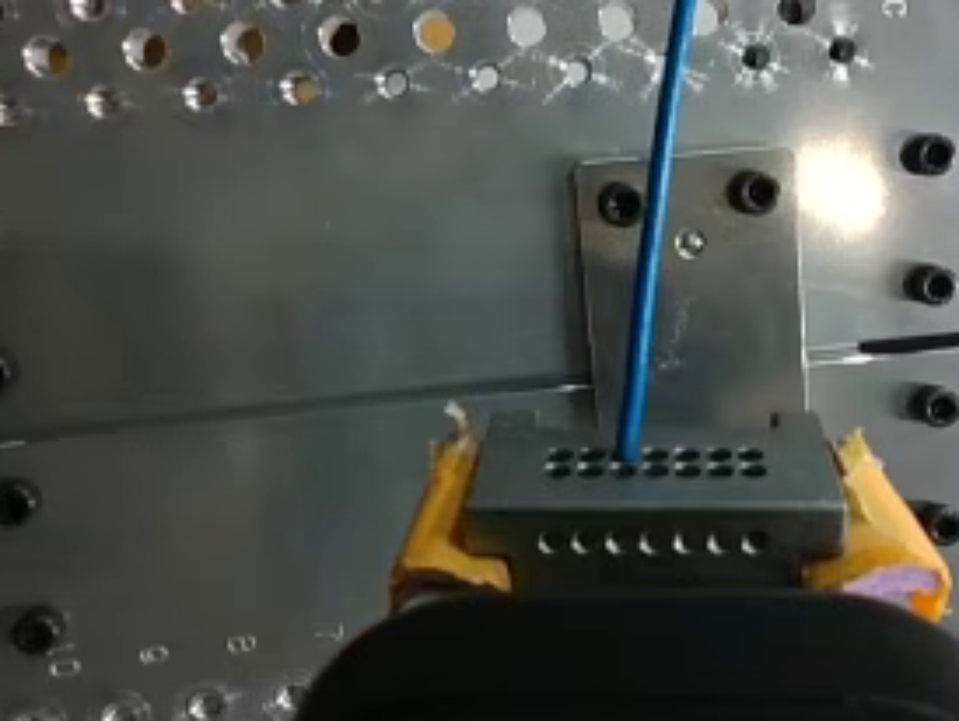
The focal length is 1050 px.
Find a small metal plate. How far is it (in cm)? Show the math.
Pixel: (712, 516)
Endpoints: (470, 502), (841, 502)
Size in pixels = 841 - 470 = 371 px
True size ≈ 4.0 cm
Distance = focal length × true size / size in pixels = 1050 × 4.0 / 371 = 11.3 cm
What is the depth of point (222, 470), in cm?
23.8
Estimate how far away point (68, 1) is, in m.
0.218
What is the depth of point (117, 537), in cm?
23.8
